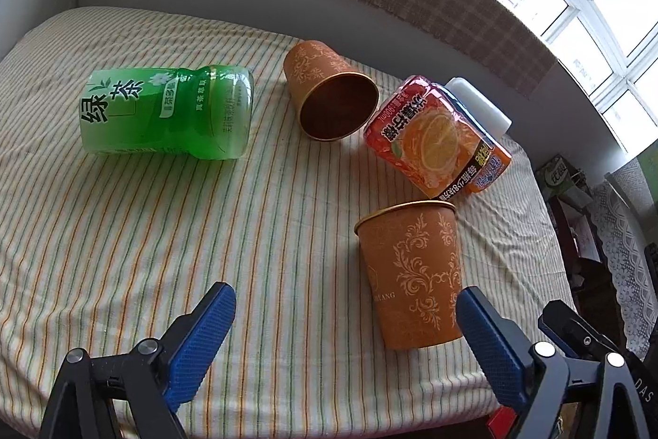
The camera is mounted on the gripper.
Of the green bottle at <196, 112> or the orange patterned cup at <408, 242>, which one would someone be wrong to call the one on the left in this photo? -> The orange patterned cup.
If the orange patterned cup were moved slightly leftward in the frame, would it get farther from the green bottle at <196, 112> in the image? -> No.
